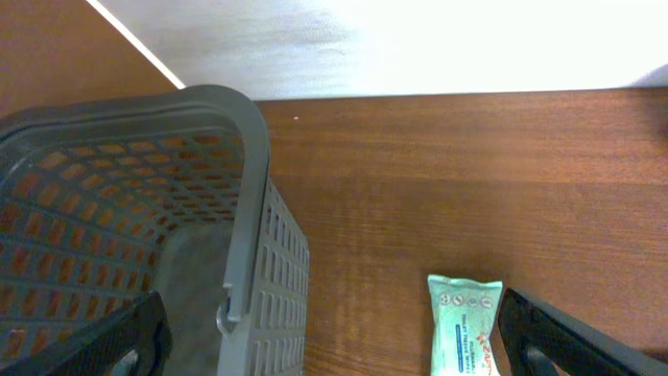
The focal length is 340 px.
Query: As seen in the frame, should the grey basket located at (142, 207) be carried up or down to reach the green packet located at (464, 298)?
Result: Down
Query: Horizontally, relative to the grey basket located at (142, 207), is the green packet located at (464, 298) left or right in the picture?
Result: Right
